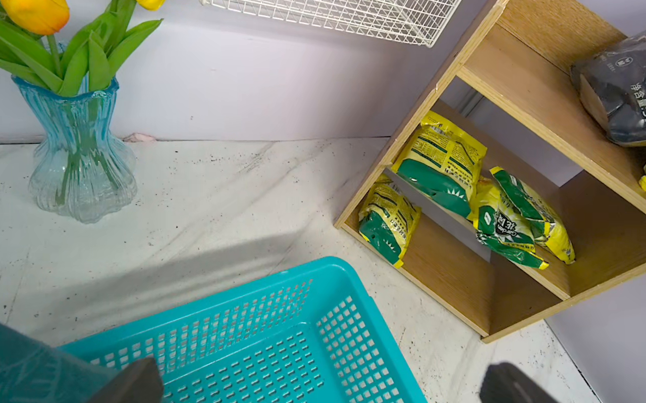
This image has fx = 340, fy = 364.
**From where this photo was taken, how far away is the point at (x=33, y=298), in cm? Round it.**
~38 cm

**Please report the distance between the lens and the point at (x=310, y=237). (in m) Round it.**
~0.57 m

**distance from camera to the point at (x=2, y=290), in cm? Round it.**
~38 cm

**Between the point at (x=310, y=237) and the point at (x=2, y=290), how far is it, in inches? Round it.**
~15 in

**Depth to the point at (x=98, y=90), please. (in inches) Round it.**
~13 in

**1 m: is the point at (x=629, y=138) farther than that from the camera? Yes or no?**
No

